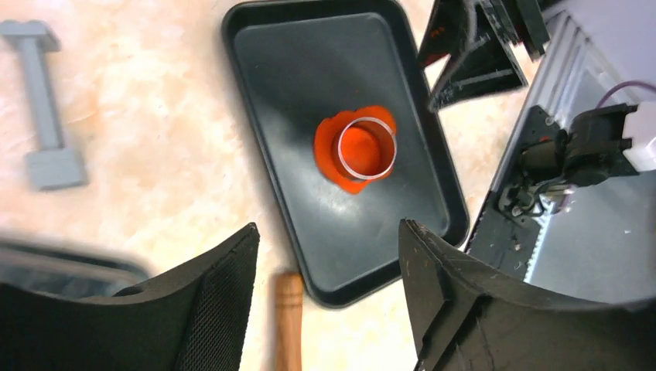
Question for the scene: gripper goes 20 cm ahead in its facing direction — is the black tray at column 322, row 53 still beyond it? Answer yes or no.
yes
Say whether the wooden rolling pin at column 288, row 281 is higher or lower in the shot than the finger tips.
lower
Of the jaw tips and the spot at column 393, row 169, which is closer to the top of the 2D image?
the spot at column 393, row 169
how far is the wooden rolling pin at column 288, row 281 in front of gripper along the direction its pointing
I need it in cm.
6.3 cm
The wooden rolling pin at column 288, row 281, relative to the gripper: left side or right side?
left
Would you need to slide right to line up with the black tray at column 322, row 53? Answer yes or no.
no
